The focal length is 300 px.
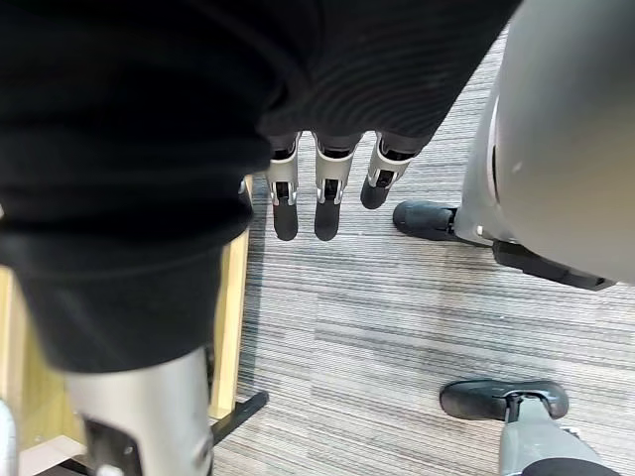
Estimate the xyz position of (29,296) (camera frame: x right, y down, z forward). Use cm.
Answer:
(-5.6, 1.0, 6.0)

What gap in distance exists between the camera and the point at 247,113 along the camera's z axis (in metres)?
0.065

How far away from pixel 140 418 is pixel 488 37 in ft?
0.396

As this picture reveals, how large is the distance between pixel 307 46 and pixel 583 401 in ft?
2.072

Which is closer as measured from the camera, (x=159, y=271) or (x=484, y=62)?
(x=159, y=271)

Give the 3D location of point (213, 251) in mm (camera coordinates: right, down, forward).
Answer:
(-23, 1, 72)

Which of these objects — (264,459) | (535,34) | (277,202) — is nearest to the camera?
(535,34)

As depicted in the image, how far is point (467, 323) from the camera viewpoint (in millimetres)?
513

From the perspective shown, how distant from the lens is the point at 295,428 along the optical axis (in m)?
0.629

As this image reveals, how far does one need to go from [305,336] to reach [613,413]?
1.656 feet

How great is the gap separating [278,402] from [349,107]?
2.230ft

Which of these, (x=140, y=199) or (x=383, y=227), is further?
(x=383, y=227)

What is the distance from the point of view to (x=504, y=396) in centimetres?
46.8

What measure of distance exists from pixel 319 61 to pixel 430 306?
537mm

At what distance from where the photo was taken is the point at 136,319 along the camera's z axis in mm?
66

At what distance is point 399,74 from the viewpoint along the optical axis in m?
0.071

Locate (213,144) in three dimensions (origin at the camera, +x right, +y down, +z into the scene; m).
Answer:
(-0.019, -0.021, 0.060)

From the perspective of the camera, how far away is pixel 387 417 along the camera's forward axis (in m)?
0.557

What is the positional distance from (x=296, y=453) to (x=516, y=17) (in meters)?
0.736

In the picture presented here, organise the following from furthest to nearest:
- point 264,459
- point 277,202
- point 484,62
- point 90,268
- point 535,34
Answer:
1. point 264,459
2. point 484,62
3. point 277,202
4. point 535,34
5. point 90,268

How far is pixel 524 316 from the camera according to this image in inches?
18.98

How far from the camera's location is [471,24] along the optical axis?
2.36 inches

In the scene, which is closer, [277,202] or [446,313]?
[277,202]
